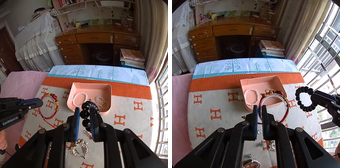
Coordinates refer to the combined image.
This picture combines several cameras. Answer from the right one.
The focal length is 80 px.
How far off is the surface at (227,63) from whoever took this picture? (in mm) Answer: Depth: 416 millimetres.
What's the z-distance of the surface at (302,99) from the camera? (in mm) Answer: Approximately 374 millimetres.
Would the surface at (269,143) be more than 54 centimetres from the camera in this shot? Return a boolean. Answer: False
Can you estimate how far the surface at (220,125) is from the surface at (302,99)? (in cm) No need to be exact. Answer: About 41 centimetres apart.
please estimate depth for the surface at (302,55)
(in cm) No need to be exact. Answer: Somewhere near 62 centimetres.
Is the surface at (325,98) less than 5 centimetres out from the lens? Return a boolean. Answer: False
